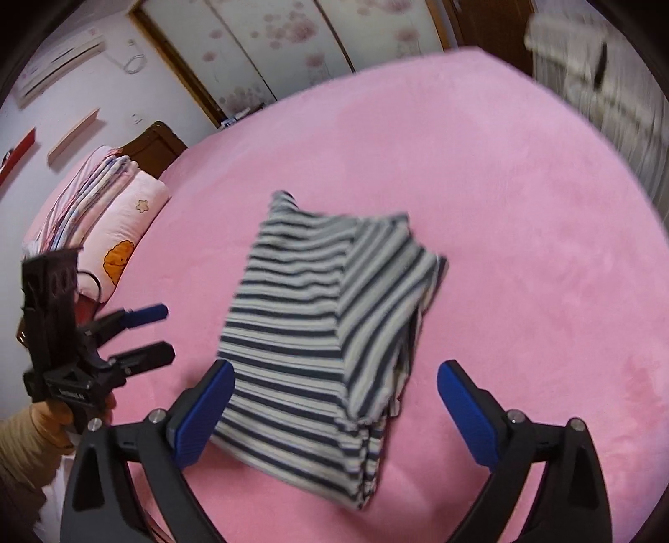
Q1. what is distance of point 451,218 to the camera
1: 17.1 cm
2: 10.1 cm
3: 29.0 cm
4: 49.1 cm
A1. 3

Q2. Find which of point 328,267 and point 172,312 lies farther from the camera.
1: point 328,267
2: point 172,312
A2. 2

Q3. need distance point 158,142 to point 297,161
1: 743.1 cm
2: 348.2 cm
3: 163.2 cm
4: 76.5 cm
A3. 3

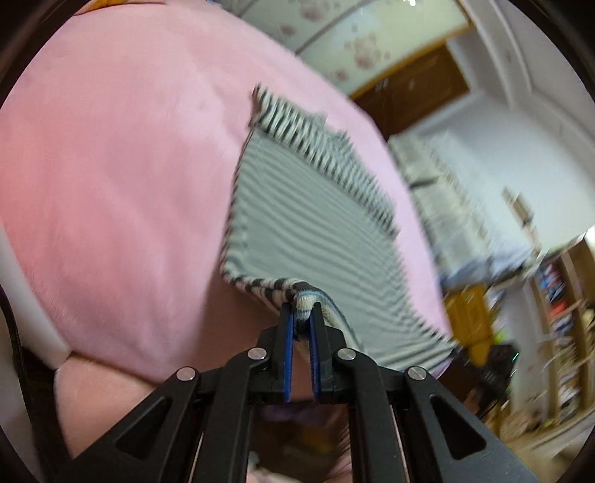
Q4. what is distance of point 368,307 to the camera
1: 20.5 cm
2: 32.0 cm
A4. 2

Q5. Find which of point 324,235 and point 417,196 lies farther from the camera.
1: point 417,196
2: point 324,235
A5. 1

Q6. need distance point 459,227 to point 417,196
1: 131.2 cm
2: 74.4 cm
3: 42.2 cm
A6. 3

